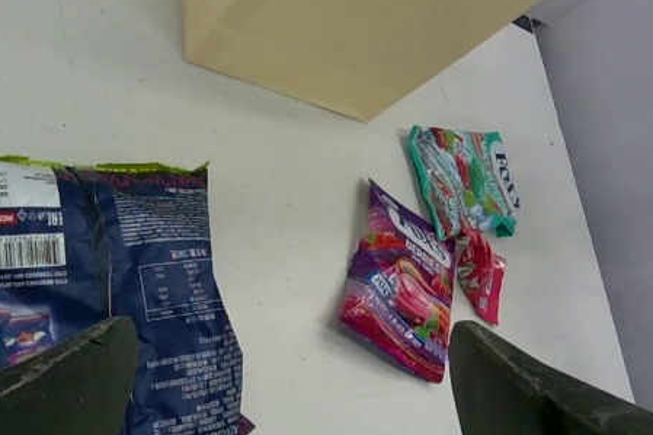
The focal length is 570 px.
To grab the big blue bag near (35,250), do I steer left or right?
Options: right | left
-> left
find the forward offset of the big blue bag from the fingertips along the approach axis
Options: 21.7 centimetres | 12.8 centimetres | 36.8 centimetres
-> 12.8 centimetres
